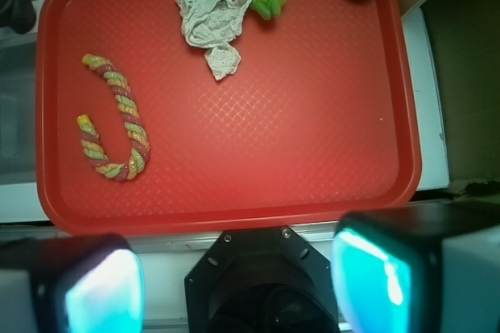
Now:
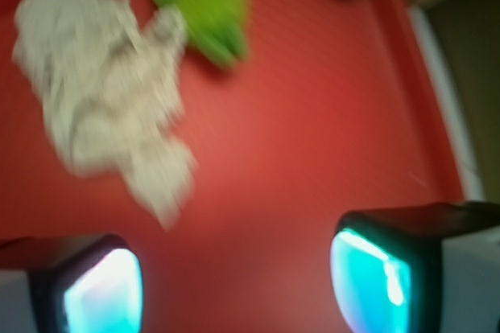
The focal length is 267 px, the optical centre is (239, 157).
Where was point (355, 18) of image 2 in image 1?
[363, 18]
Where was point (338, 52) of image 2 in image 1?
[346, 34]
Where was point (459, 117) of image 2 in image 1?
[438, 97]
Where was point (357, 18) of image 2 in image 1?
[365, 18]
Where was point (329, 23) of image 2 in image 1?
[344, 18]
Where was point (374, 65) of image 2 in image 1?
[370, 46]
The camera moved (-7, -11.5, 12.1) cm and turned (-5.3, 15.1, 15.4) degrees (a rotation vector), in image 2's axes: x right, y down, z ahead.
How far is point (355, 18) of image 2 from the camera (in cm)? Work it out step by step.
Match in image 1: (363, 18)
Lens distortion: too large to triangulate
Depth ~ 18.6 cm
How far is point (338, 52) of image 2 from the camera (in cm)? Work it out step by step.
Match in image 1: (346, 34)
Lens distortion: small
Corrected for the turn = (346, 34) rotated by (5.3, -15.1, -15.4) degrees = (236, -5)
Parallax in x = 236 - 338 = -102 px
Pixels from centre = 236 - 239 = -3 px
Depth = (focal length * move right - pixels from centre * move ahead) / parallax = (267 * (-7) - (-3) * 12.1) / (-102) = (-1869 - (-36.3)) / (-102) = -1832.7 / (-102) = 18.0 cm
